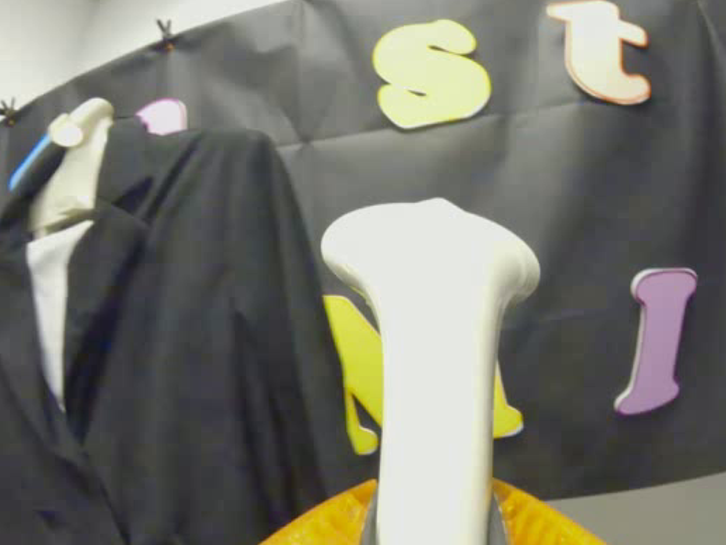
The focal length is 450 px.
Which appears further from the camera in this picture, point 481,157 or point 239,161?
point 481,157

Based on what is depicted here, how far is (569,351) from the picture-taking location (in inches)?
25.80

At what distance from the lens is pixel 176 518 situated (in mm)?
290

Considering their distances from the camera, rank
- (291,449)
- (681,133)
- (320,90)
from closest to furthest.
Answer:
(291,449)
(681,133)
(320,90)

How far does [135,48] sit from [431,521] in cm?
124.3

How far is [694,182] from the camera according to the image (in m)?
0.588

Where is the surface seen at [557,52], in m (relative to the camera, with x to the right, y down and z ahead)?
(0.314, -0.447, 0.645)

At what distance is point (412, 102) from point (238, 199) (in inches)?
19.35

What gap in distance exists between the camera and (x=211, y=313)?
31.6 centimetres

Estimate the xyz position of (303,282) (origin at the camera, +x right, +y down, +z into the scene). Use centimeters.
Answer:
(-4.6, 0.8, 34.2)

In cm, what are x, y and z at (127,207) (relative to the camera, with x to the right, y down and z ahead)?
(-20.2, -6.5, 34.4)

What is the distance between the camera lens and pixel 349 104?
0.743m

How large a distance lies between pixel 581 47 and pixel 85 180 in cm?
76.4

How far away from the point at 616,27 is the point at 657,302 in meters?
0.575

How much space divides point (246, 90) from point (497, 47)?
46.9 centimetres

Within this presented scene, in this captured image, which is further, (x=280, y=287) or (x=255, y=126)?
(x=255, y=126)

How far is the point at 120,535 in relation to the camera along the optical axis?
0.298 metres

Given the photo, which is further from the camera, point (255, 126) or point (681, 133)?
point (255, 126)

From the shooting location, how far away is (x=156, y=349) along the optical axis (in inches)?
12.36

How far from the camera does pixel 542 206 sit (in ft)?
2.169

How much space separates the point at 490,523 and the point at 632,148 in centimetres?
72.6

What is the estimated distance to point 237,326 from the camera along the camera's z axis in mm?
316

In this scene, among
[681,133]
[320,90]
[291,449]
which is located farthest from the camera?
[320,90]
